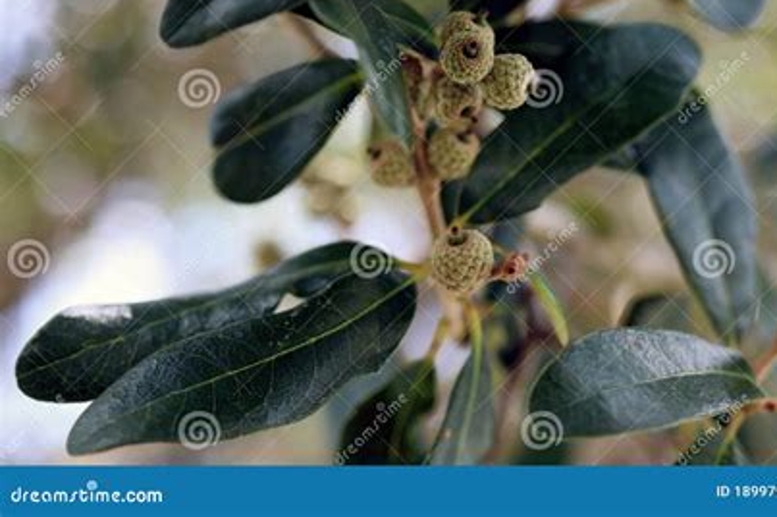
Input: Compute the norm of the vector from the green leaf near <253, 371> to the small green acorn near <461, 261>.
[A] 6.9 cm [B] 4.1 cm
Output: [B] 4.1 cm
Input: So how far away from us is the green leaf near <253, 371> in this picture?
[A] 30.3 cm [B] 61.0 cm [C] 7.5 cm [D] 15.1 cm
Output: [A] 30.3 cm
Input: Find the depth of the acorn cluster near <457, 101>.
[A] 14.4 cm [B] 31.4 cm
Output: [B] 31.4 cm
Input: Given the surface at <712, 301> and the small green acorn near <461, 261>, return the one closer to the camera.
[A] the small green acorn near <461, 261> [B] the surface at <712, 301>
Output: [A] the small green acorn near <461, 261>
